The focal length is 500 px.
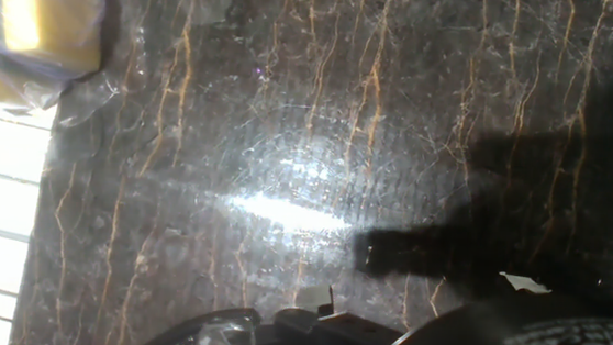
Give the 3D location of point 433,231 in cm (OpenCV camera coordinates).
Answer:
(9.2, 4.3, 35.8)

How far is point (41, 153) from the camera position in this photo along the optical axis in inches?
15.63

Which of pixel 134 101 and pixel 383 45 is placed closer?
pixel 383 45

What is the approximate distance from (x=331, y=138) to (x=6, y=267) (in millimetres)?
275

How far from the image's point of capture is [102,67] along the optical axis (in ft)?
1.288

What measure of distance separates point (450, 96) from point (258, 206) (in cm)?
16.3

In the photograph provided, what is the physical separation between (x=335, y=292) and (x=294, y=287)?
0.031 meters

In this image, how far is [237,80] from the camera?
37.9 cm

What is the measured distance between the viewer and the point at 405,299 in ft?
1.177

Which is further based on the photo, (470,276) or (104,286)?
(104,286)

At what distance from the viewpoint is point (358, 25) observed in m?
0.368

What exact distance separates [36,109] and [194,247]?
6.40 inches

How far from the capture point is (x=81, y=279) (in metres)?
0.391

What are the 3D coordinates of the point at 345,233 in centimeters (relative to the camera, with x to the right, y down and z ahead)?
(2.9, 4.5, 36.6)

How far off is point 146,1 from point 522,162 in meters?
0.305

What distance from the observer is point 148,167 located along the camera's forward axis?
386 mm

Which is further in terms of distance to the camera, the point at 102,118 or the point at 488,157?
the point at 102,118

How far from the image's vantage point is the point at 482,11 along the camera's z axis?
0.358 metres

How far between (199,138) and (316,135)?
9.0 cm

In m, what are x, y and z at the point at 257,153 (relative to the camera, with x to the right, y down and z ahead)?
(-0.037, -0.014, 0.376)

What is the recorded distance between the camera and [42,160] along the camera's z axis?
397 millimetres
